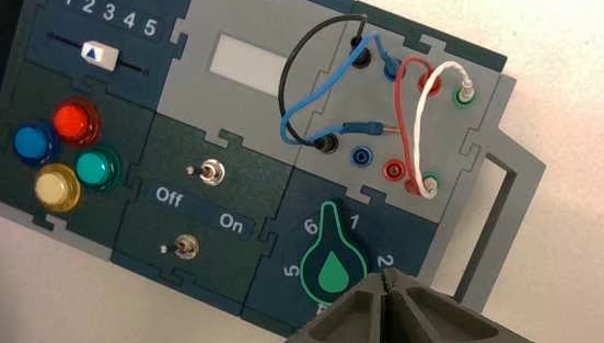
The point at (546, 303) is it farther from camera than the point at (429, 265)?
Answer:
Yep.
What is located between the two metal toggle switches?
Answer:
The Off and On labels
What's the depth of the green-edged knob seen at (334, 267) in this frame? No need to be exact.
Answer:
28 cm.
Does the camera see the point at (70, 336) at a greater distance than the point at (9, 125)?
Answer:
Yep.
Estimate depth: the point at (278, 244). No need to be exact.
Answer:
31 cm.
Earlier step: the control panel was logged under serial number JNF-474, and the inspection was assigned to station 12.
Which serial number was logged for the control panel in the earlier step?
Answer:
The control panel was logged under serial number JNF-474.
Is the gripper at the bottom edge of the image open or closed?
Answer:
The gripper is closed.
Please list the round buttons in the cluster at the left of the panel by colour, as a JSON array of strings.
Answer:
["red button", "blue button", "green button", "yellow button"]
